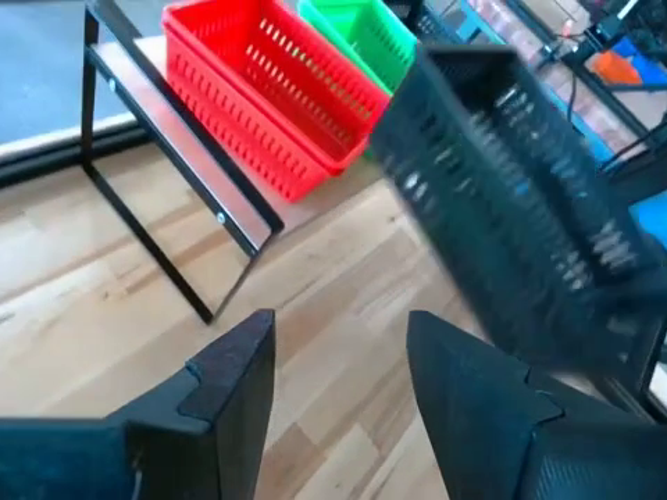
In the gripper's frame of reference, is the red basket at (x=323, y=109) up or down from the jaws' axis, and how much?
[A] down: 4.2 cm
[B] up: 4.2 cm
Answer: [B] up: 4.2 cm
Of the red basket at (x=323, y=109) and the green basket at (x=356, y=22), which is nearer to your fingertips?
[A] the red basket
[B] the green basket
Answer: [A] the red basket
